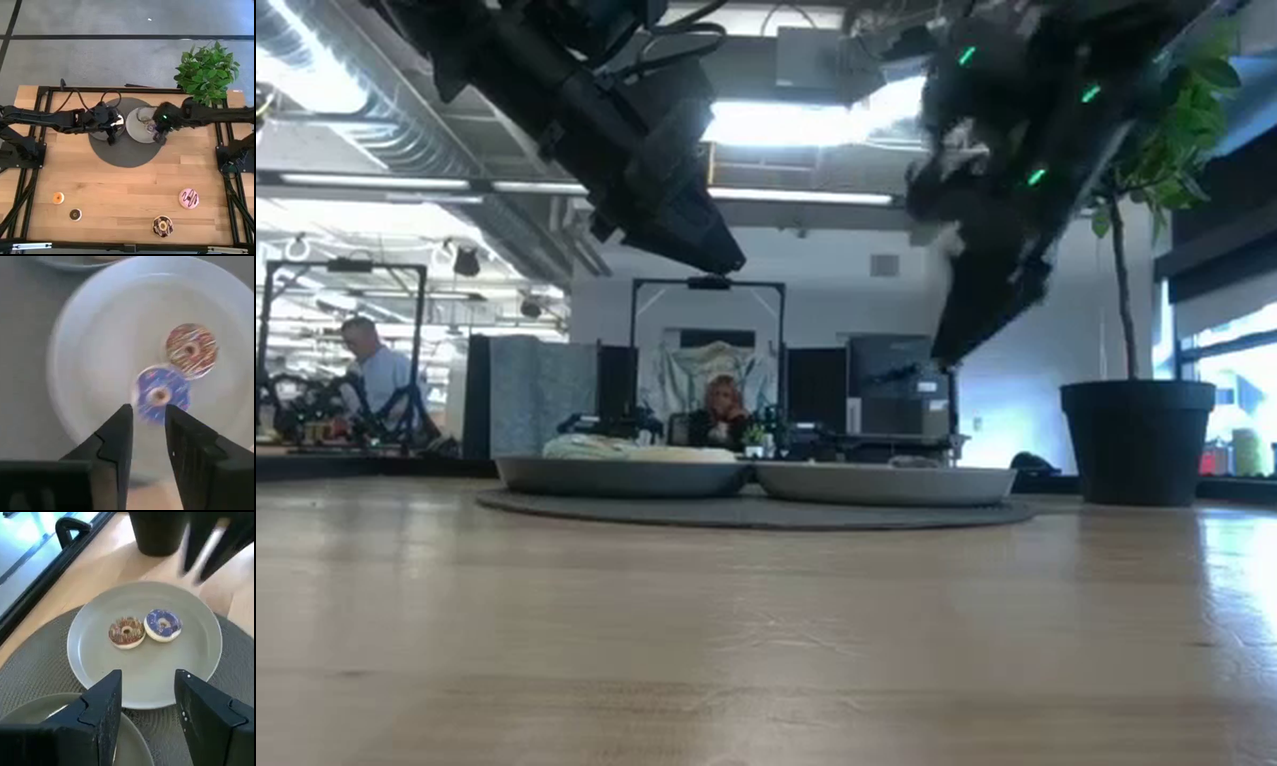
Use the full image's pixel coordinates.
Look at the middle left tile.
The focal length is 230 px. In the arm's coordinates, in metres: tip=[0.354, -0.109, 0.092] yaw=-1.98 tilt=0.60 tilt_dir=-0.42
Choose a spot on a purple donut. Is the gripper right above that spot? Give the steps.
Purple donut: pixel (160, 394)
Spot straight below the gripper: (136, 428)
Offset right in the picture ≈ 0.018 m
Offset up in the picture ≈ 0.026 m
Picture right, in the arm's axes = (cos(yaw), sin(yaw)) = (cos(-1.98), sin(-1.98)) = (-0.398, -0.917)
Picture up, in the arm's axes = (-sin(yaw), cos(yaw)) = (0.917, -0.398)
Move = offset right · picture right + offset up · picture up = 0.018 · (-0.398, -0.917) + 0.026 · (0.917, -0.398) = (0.017, -0.027) m
New position = tip + move = (0.354, -0.109) + (0.017, -0.027) = (0.371, -0.136) m
Length of the move = √(0.017² + (-0.027)²) = 0.032 m
Lined up (within 0.02 m)? 0.032 ≥ 0.02, so no
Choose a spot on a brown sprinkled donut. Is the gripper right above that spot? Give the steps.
Brown sprinkled donut: pixel (192, 348)
Spot straight below the gripper: (136, 428)
Offset right in the picture ≈ 0.047 m
Offset up in the picture ≈ 0.067 m
Picture right, in the arm's axes = (cos(yaw), sin(yaw)) = (cos(-1.98), sin(-1.98)) = (-0.398, -0.917)
Picture up, in the arm's axes = (-sin(yaw), cos(yaw)) = (0.917, -0.398)
Move = offset right · picture right + offset up · picture up = 0.047 · (-0.398, -0.917) + 0.067 · (0.917, -0.398) = (0.043, -0.070) m
New position = tip + move = (0.354, -0.109) + (0.043, -0.070) = (0.397, -0.179) m
Length of the move = √(0.043² + (-0.070)²) = 0.082 m
Lined up (within 0.02 m)? 0.082 ≥ 0.02, so no
